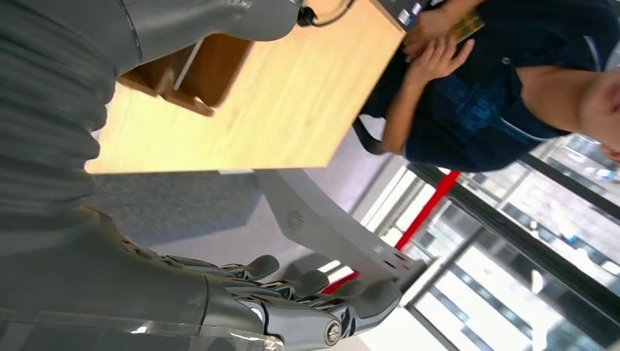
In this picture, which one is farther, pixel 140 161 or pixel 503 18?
pixel 503 18

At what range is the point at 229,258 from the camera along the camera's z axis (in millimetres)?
2139

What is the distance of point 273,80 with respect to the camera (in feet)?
1.247

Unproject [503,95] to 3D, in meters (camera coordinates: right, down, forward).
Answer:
(0.380, -0.165, 0.611)

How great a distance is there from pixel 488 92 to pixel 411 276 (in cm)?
63.8

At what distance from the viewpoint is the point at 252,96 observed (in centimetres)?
37.6

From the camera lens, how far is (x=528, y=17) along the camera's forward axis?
57.2cm

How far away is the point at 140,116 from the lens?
29.4 centimetres

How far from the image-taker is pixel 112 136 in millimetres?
285

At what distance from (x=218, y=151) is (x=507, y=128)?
0.561m

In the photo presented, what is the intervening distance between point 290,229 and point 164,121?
946mm

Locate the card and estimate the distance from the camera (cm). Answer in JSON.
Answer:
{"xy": [466, 27], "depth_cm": 61.3}

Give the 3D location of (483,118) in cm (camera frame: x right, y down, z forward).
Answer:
(35.8, -12.5, 64.2)

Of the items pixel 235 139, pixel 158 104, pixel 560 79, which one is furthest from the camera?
pixel 560 79

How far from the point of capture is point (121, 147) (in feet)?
0.982

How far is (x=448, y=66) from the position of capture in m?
0.633

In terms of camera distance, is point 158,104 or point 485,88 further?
point 485,88

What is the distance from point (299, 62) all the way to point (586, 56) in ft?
1.699
